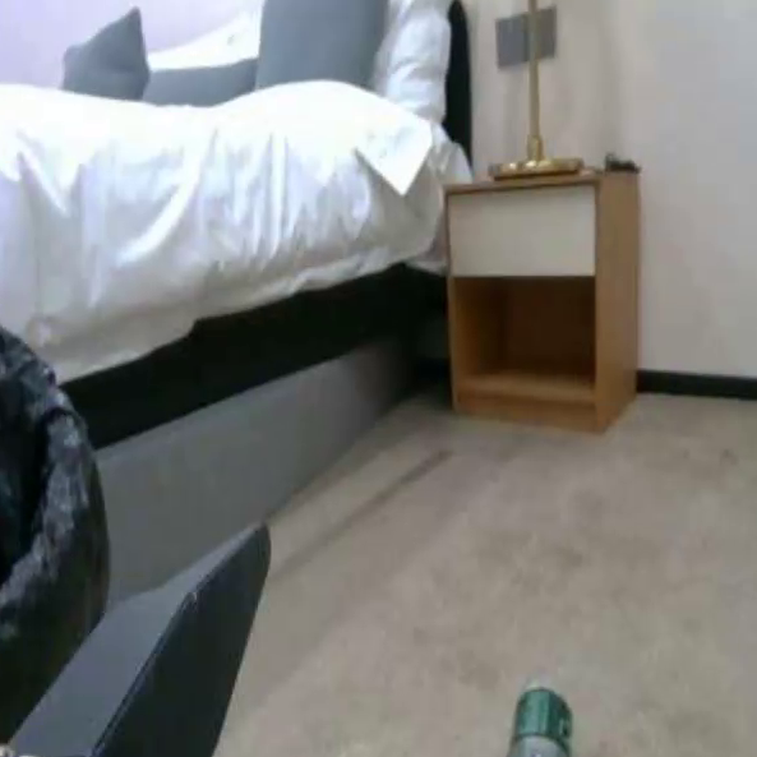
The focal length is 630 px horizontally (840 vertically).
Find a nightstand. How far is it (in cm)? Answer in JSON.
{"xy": [525, 310], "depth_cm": 179.3}
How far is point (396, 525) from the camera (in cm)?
112.4
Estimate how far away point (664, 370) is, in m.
1.673
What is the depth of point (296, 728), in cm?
69.8
